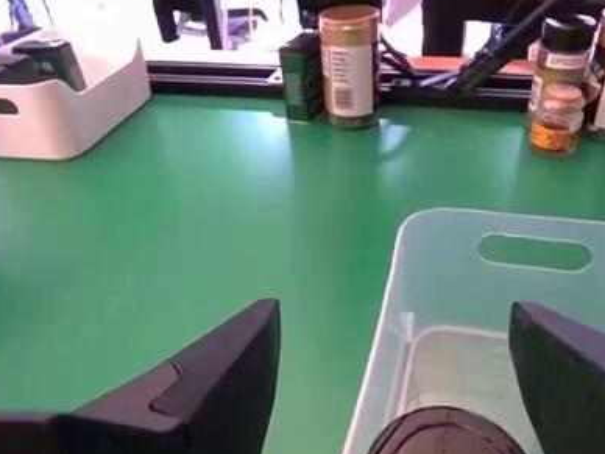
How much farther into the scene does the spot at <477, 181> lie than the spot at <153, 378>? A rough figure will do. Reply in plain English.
Subtracting the depth of the spot at <153, 378> from that of the spot at <477, 181> gives 14 inches.
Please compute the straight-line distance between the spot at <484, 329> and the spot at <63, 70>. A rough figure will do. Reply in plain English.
The Euclidean distance from the spot at <484, 329> to the spot at <63, 70> measures 20 inches.
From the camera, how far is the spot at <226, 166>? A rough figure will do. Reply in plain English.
The camera is separated from the spot at <226, 166> by 19 inches.
